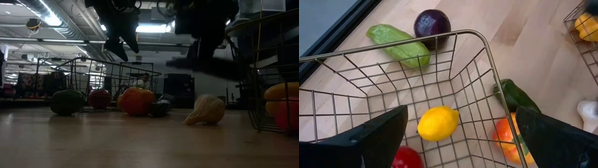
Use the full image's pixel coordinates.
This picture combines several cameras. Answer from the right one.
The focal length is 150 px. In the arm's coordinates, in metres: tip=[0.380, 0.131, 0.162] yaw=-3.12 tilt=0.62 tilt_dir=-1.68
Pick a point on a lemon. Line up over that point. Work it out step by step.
Lemon: pixel (438, 122)
Going straight down, the gripper lands at: (448, 119)
Gap right in the image ≈ -0.016 m
Gap up in the image ≈ -0.004 m
Image right, in the arm's axes = (cos(yaw), sin(yaw)) = (cos(-3.12), sin(-3.12)) = (-1.000, -0.022)
Image up, in the arm's axes = (-sin(yaw), cos(yaw)) = (0.022, -1.000)
Move = gap right × image right + gap up × image up = -0.016 × (-1.000, -0.022) + (-0.004) × (0.022, -1.000) = (0.016, 0.004) m
Target = tip + move = (0.380, 0.131) + (0.016, 0.004) = (0.396, 0.135) m
Distance to move = √(0.016² + 0.004²) = 0.016 m
Lined up to begin with (within 0.02 m)? 0.016 < 0.02, so yes
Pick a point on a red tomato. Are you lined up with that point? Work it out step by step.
Red tomato: pixel (407, 158)
Going straight down, the gripper lands at: (448, 119)
Gap right in the image ≈ -0.059 m
Gap up in the image ≈ -0.054 m
Image right, in the arm's axes = (cos(yaw), sin(yaw)) = (cos(-3.12), sin(-3.12)) = (-1.000, -0.022)
Image up, in the arm's axes = (-sin(yaw), cos(yaw)) = (0.022, -1.000)
Move = gap right × image right + gap up × image up = -0.059 × (-1.000, -0.022) + (-0.054) × (0.022, -1.000) = (0.058, 0.055) m
Target = tip + move = (0.380, 0.131) + (0.058, 0.055) = (0.438, 0.186) m
Distance to move = √(0.058² + 0.055²) = 0.080 m
Lined up (within 0.02 m)? 0.080 ≥ 0.02, so no
